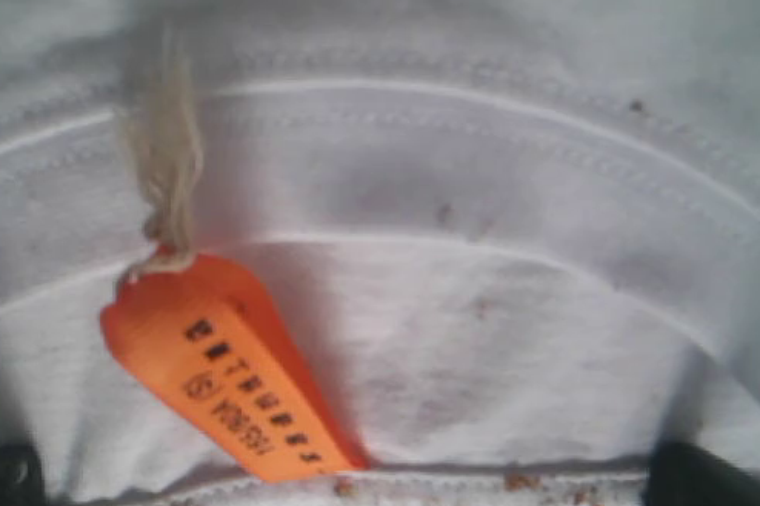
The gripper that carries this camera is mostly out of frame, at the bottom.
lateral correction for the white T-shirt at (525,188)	Right.
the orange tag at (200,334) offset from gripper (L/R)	18mm left.
